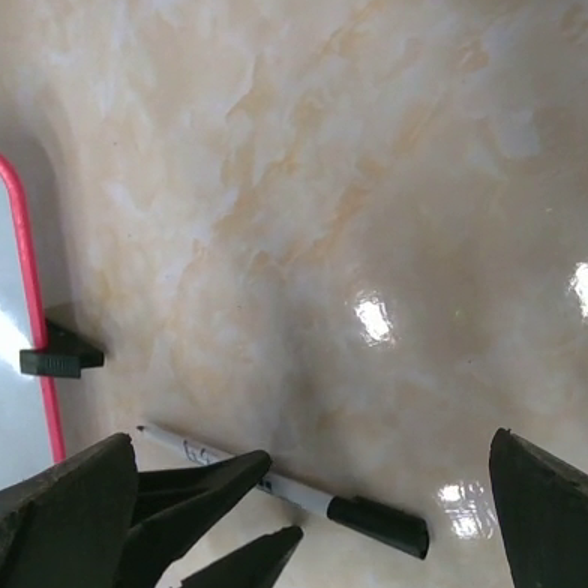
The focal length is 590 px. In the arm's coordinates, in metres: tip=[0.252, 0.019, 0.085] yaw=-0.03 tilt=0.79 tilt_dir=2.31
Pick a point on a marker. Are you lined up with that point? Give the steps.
Marker: at (398, 530)
Where the gripper would land, going straight down: (440, 363)
Gap right in the image ~ -0.009 m
Gap up in the image ~ -0.069 m
Image right, in the arm's axes = (cos(yaw), sin(yaw)) = (cos(-0.03), sin(-0.03)) = (1.000, -0.030)
Image up, in the arm's axes = (-sin(yaw), cos(yaw)) = (0.030, 1.000)
Move = gap right * image right + gap up * image up = -0.009 * (1.000, -0.030) + (-0.069) * (0.030, 1.000) = (-0.011, -0.069) m
Goal = tip + move = (0.252, 0.019) + (-0.011, -0.069) = (0.241, -0.050) m
Length of the move = sqrt((-0.011)**2 + (-0.069)**2) = 0.070 m
Lined up (within 0.02 m)? 0.070 >= 0.02, so no
